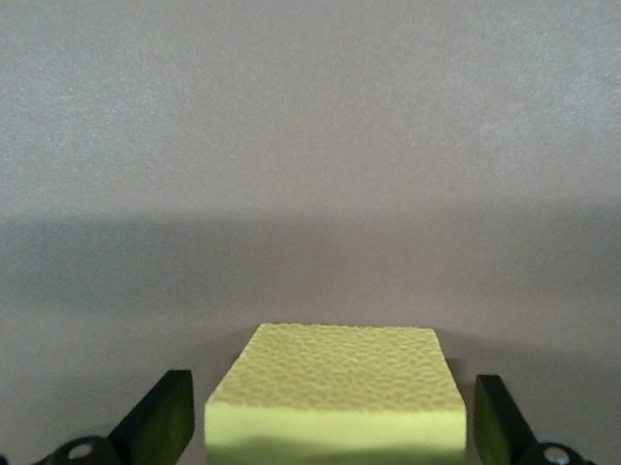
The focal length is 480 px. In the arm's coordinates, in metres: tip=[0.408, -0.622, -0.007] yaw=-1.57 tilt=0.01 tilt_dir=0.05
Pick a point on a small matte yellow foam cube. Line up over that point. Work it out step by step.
Small matte yellow foam cube: at (327, 416)
Where the gripper would land: (335, 398)
Offset right in the picture ≈ 0.002 m
Offset up in the picture ≈ 0.022 m, ignoring height (the point only appears below the landing spot because of the viewpoint)
Picture right, in the arm's axes = (cos(yaw), sin(yaw)) = (cos(-1.57), sin(-1.57)) = (0.001, -1.000)
Picture up, in the arm's axes = (-sin(yaw), cos(yaw)) = (1.000, 0.001)
Move = offset right * picture right + offset up * picture up = 0.002 * (0.001, -1.000) + 0.022 * (1.000, 0.001) = (0.022, -0.002) m
Goal = tip + move = (0.408, -0.622) + (0.022, -0.002) = (0.430, -0.624) m
Distance to move = sqrt(0.022^2 + (-0.002)^2) = 0.022 m
Lined up before the move (within 0.02 m)? 0.022 >= 0.02, so no
